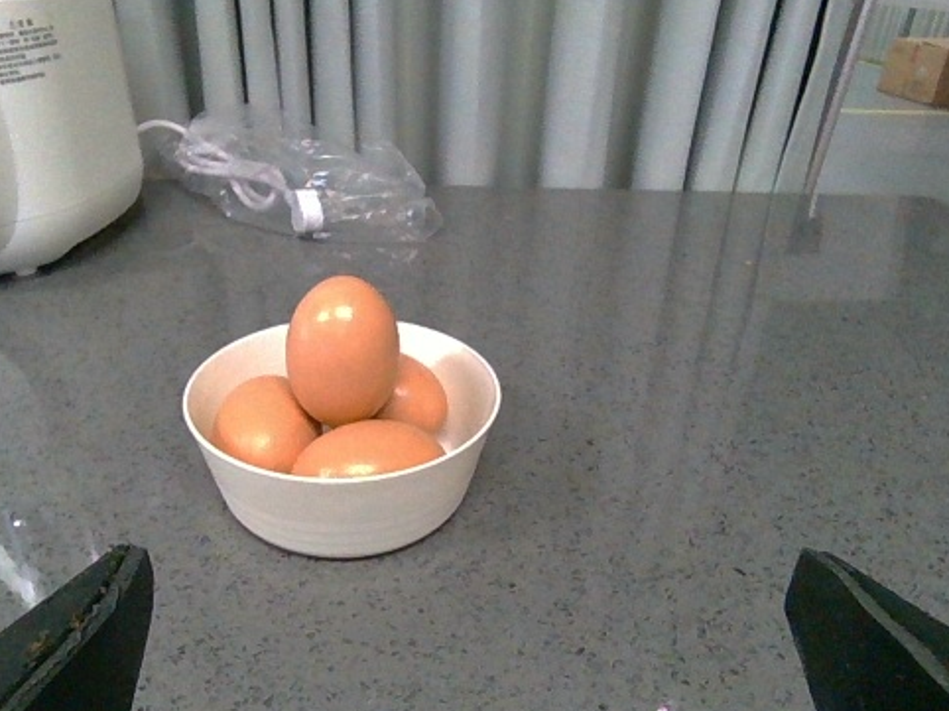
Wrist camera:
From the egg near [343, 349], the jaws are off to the right as seen in the photo.
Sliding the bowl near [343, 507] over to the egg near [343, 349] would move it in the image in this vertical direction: up.
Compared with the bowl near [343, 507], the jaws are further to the right in the image.
